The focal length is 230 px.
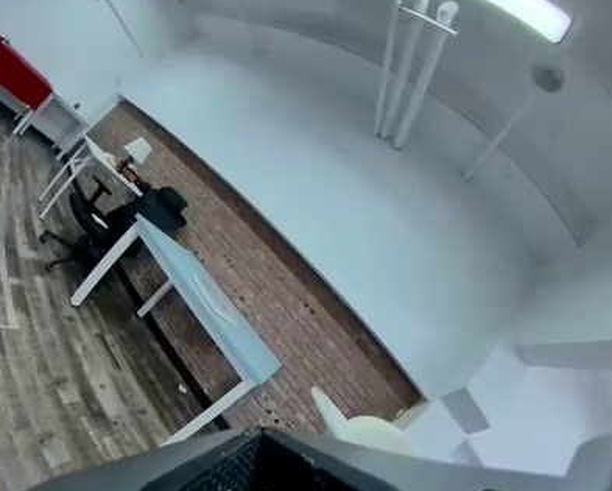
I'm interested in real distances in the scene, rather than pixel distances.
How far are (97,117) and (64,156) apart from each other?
2.941 ft

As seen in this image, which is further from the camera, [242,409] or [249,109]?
[249,109]

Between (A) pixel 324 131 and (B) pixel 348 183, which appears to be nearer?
(B) pixel 348 183

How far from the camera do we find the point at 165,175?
246.4 cm

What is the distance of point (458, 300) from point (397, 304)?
544 mm

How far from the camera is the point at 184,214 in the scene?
223.9 cm

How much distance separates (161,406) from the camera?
1.122 metres

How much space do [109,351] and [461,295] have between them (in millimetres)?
2696

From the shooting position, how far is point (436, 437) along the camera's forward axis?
4.274 feet

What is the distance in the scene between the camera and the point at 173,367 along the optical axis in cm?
162.1

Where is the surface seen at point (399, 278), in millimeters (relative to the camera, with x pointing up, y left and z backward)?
(-236, -746, -1848)

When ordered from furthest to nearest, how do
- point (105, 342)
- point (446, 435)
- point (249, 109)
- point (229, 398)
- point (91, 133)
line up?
point (91, 133) → point (249, 109) → point (446, 435) → point (105, 342) → point (229, 398)

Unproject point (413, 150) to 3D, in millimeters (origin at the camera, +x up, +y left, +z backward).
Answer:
(974, -1072, -2348)

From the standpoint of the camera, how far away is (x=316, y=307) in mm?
1881

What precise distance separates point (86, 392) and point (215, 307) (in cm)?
85.2

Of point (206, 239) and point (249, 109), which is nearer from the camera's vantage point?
point (206, 239)

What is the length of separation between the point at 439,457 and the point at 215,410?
1.731m

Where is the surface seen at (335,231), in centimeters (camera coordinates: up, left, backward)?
(11.8, -24.3, -199.0)

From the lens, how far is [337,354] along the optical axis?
1.733m

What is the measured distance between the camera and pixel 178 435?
80.9cm

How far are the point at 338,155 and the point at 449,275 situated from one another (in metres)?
1.440

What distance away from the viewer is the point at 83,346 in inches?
36.32

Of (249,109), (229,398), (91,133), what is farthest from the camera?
(91,133)
